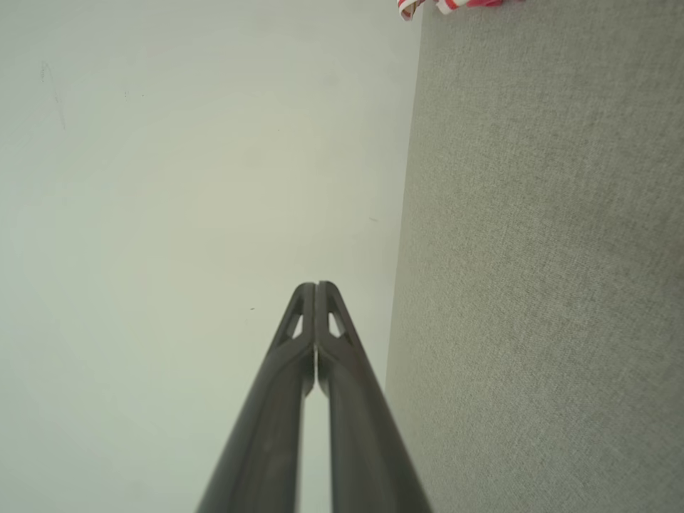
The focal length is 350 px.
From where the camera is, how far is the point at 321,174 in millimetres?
580

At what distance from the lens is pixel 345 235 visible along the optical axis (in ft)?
1.97

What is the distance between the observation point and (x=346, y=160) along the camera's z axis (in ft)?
1.91

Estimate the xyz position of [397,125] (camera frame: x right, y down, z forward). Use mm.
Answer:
(89, -214, 572)

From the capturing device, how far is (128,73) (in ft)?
1.55

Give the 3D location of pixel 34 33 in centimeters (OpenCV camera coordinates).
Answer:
(-41.5, -30.3, 43.4)

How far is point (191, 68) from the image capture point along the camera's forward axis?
1.609 feet

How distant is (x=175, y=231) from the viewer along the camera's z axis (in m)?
0.56

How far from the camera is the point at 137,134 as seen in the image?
20.06 inches

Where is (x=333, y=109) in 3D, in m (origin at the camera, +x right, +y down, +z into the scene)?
(-0.014, -0.232, 0.550)

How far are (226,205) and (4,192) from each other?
0.34 metres

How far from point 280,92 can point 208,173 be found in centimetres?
16.7

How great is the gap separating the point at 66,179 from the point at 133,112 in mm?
154

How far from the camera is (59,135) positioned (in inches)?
19.44

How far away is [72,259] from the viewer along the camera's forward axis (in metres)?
0.55

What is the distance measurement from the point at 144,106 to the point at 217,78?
115mm

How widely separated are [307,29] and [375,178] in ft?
0.81

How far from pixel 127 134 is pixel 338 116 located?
321 mm
